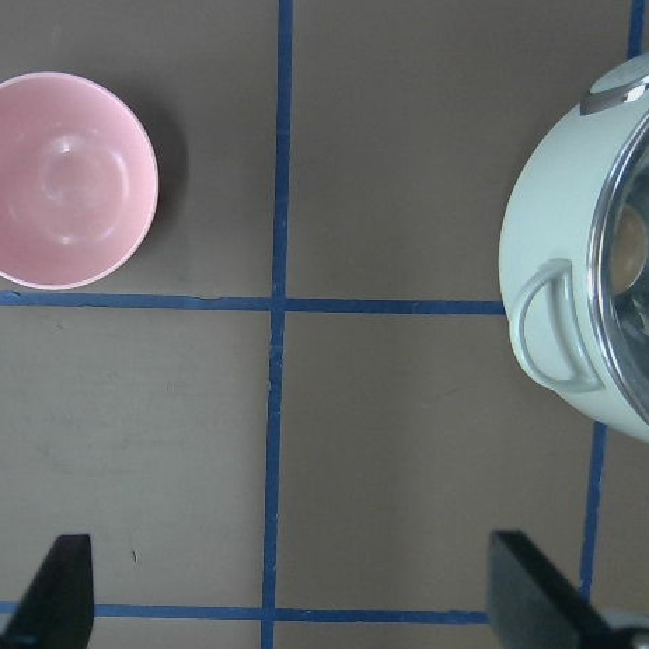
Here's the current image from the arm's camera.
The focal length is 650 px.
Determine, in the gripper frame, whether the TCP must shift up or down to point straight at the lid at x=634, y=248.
up

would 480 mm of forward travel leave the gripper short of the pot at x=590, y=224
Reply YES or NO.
NO

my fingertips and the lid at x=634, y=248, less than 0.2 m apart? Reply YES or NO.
NO

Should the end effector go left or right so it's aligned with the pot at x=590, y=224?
right

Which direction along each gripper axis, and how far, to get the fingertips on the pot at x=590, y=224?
176 mm to the right, 85 mm up and 192 mm forward

